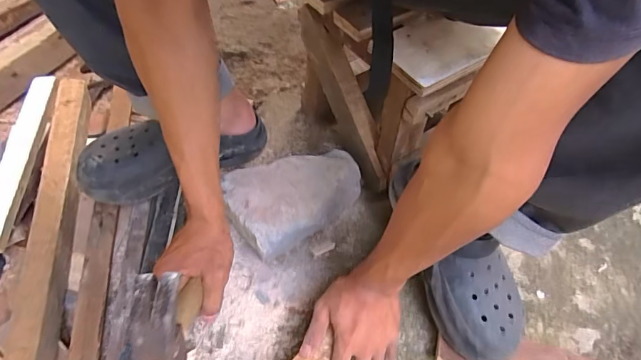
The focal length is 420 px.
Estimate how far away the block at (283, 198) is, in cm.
63.6
